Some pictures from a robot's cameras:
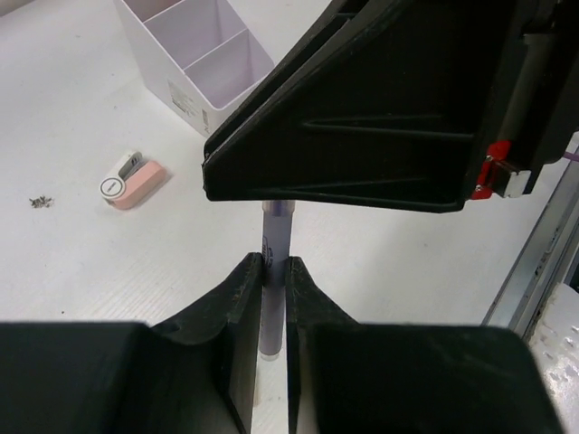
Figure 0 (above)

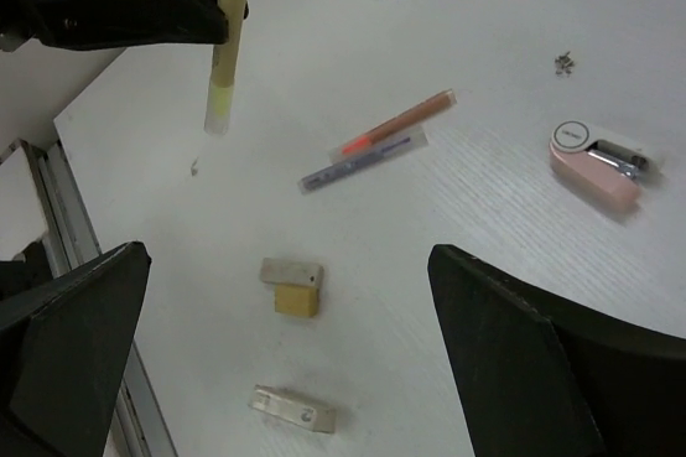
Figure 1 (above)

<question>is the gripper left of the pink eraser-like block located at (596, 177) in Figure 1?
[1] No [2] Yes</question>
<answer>[2] Yes</answer>
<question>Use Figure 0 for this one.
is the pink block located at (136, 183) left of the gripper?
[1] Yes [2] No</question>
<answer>[1] Yes</answer>
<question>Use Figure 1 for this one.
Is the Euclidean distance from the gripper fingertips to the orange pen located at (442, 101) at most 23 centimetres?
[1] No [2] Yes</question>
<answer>[1] No</answer>
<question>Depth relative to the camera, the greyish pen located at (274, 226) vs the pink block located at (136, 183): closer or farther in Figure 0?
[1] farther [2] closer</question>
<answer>[2] closer</answer>
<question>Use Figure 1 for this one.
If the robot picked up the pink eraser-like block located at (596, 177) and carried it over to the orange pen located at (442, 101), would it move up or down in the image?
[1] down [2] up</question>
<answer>[2] up</answer>
